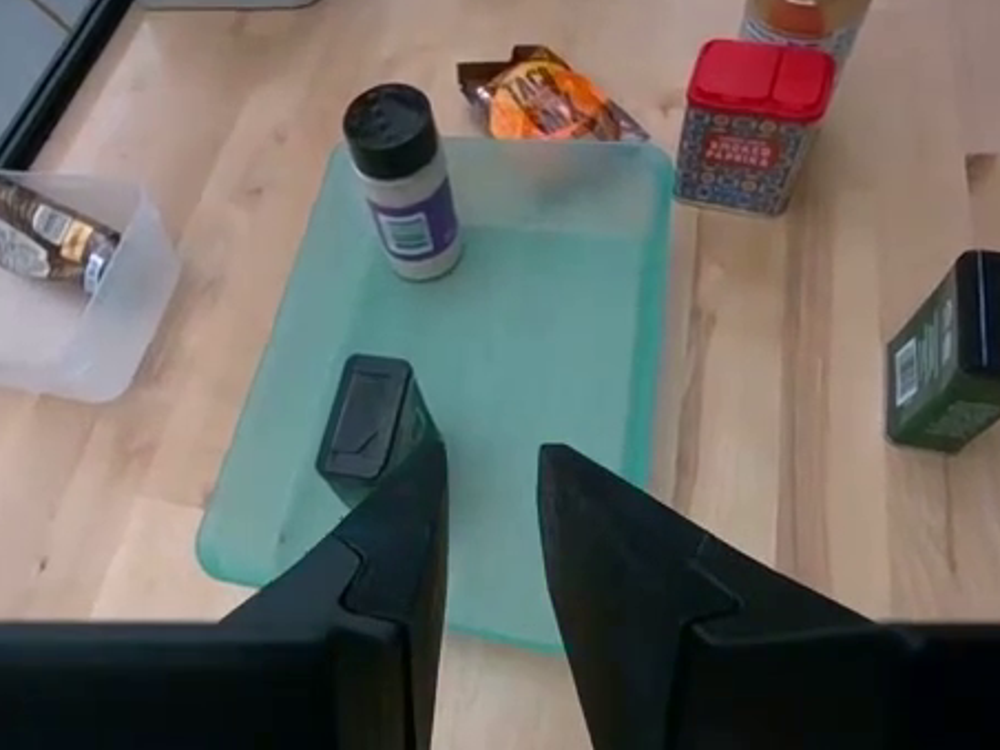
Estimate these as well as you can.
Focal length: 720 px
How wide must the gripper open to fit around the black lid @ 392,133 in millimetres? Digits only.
41
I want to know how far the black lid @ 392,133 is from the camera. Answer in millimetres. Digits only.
339
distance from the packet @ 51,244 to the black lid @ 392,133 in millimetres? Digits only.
242
